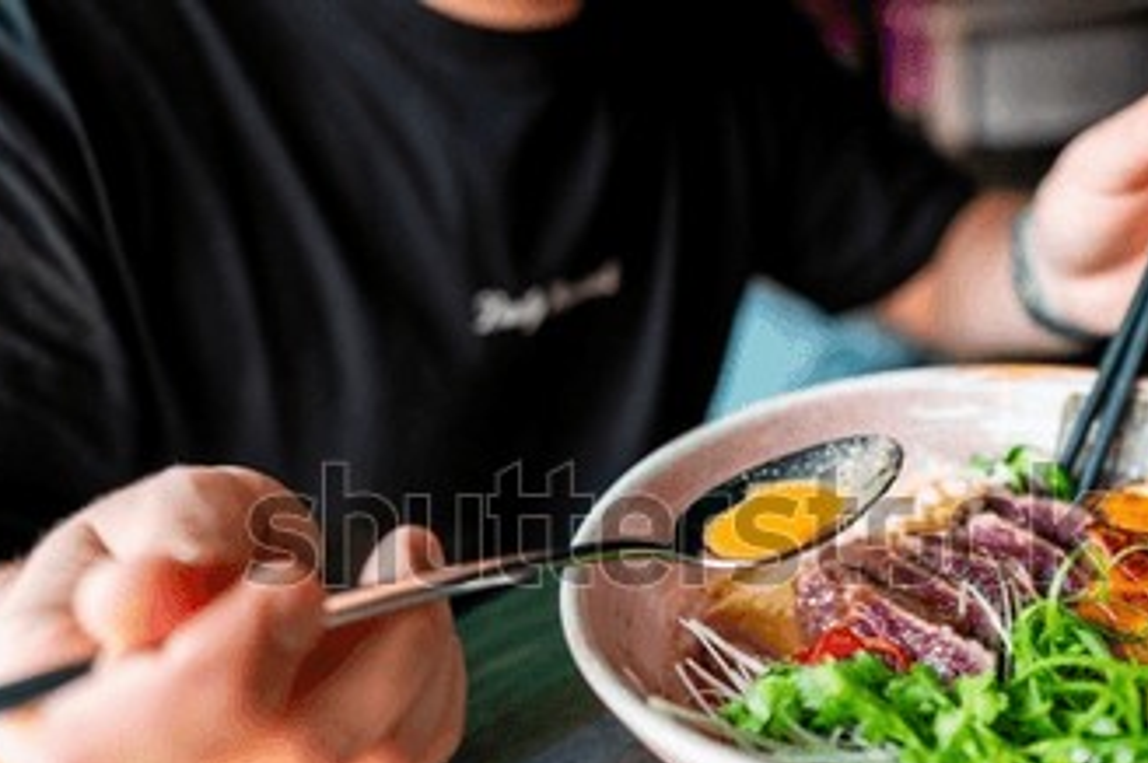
distance from camera to the bracelet?

762 millimeters

Say the depth of the spot at pixel (782, 421).

607 millimeters

Which sits in front relative to the camera, the spot at pixel (722, 155) or the spot at pixel (453, 78)?

The spot at pixel (453, 78)

Are the camera and the spot at pixel (400, 439) separated by more than 500 millimeters?

Yes

Could you work out the distance between the spot at pixel (782, 421) and the bracelet near (1037, 295)?

191 millimeters

